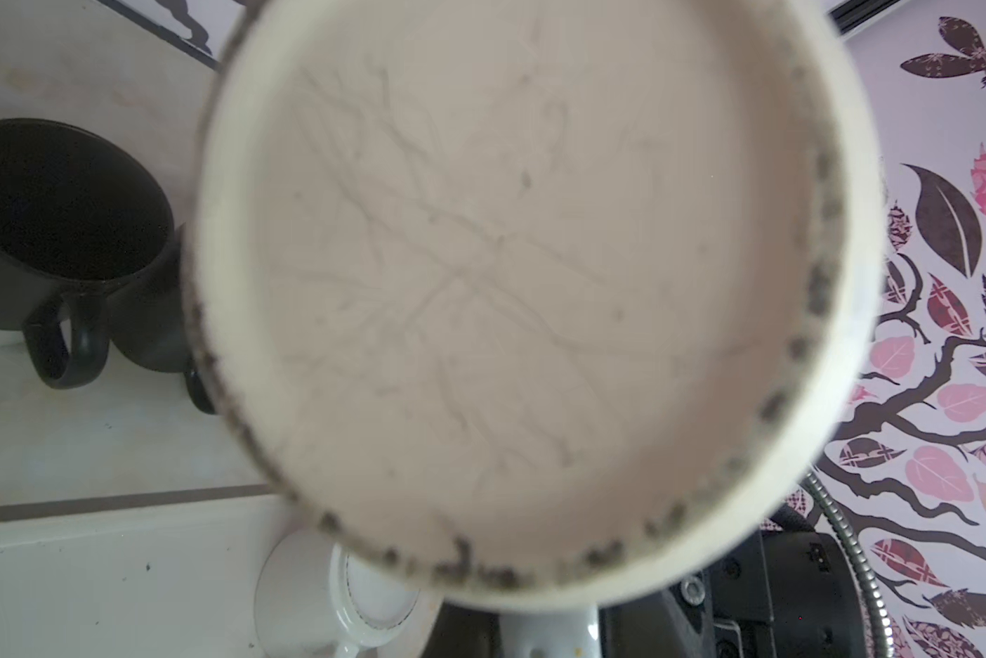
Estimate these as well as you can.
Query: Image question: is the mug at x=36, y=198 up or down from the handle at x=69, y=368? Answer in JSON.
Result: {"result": "up"}
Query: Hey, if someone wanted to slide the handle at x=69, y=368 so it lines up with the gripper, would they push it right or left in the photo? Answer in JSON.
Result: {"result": "right"}
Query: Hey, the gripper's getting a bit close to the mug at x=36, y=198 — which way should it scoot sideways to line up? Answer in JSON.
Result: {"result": "left"}
